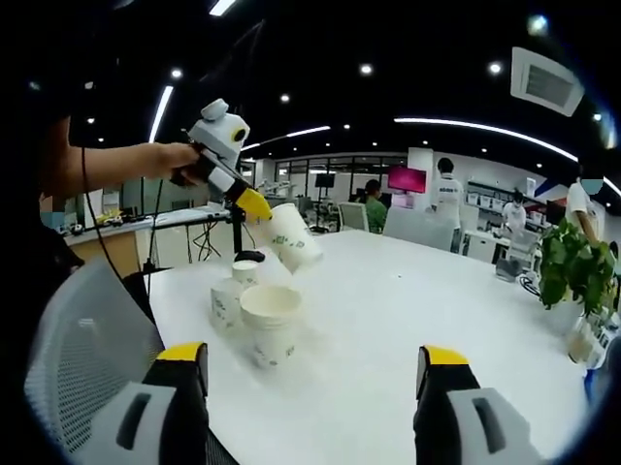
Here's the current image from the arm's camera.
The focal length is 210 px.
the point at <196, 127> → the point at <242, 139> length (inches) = 3.0
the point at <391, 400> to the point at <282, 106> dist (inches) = 178.0
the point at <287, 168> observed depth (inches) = 222.0
